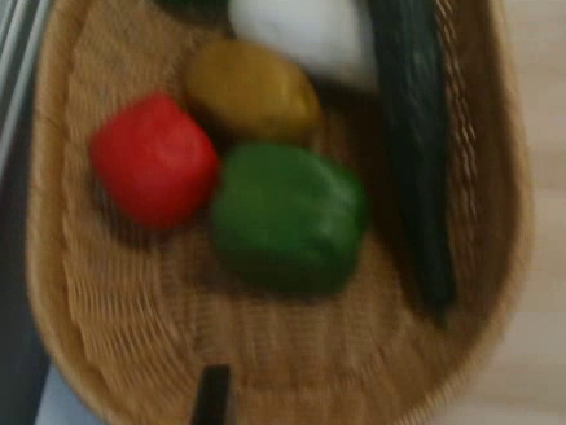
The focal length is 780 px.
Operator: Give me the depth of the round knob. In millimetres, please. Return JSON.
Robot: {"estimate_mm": null}
Operator: camera to the basket near (130, 316) distance pls
In millimetres, please. Return JSON.
Robot: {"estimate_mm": 445}
Operator: Give a pixel on the white vegetable, and its distance along the optical axis in millimetres. Return JSON.
Robot: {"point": [305, 16], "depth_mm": 453}
